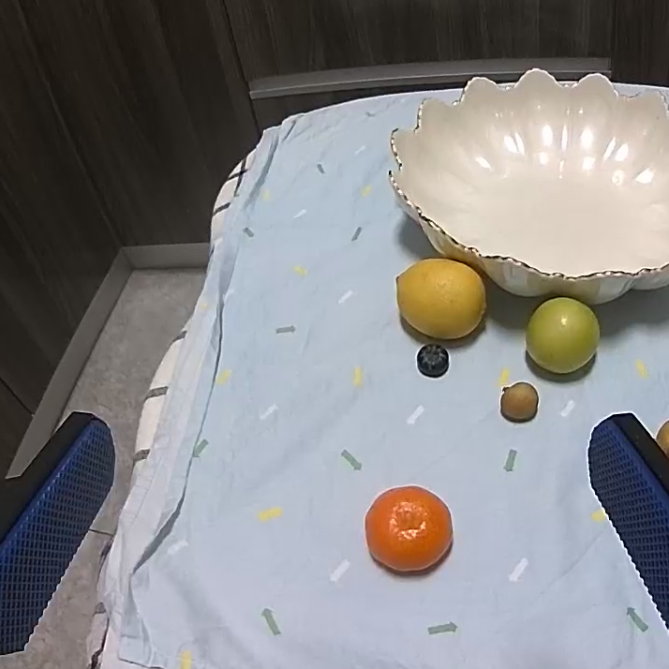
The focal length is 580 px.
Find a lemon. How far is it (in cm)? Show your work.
Pixel: (438, 295)
Endpoints: (396, 298), (485, 298)
Apparent size = 485 - 396 = 89 px
True size ≈ 5.9 cm
Distance from the camera = focal length * true size / apparent size = 580 * 5.9 / 89 = 38.4 cm
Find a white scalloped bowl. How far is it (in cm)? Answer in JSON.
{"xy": [573, 189], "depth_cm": 49.0}
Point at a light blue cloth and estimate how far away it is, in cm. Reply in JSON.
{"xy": [256, 616], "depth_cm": 26.1}
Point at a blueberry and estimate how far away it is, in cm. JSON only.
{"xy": [433, 359], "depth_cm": 37.1}
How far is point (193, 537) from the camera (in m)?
0.300
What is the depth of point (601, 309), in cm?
38.9
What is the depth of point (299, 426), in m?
0.354
